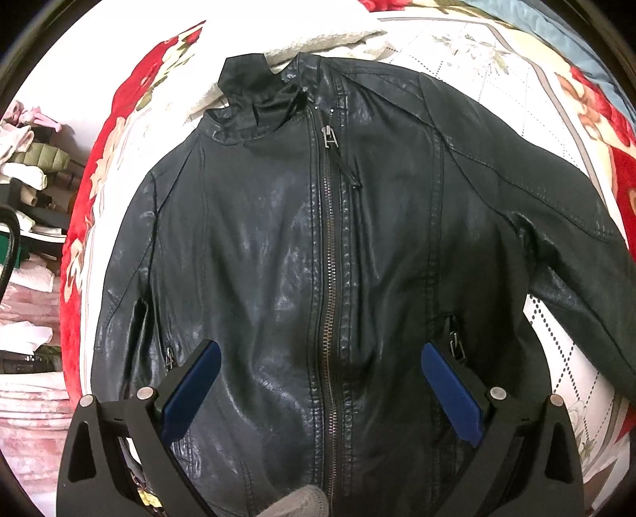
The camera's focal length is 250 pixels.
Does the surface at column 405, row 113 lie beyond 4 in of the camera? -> yes
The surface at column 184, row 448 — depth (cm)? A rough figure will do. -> 20 cm
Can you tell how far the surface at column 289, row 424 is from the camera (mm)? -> 174 mm
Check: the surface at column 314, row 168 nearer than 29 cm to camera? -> yes
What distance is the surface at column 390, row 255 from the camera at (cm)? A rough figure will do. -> 18 cm
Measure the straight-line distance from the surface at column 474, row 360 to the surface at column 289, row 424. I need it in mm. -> 156 mm
